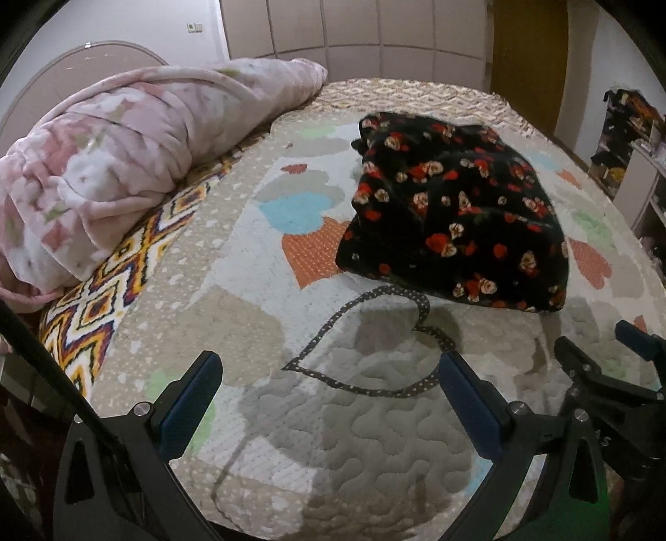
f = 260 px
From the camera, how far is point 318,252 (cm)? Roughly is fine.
27 centimeters
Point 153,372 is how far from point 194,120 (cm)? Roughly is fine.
43 centimeters
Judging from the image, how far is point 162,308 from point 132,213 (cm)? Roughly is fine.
24 centimeters
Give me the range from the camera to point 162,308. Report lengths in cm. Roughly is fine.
23 centimeters
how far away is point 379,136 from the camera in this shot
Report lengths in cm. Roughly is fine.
21 centimeters
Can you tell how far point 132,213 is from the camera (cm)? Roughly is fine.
33 centimeters
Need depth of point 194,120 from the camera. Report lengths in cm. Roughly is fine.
36 centimeters
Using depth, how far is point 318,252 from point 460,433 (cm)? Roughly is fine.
21 centimeters
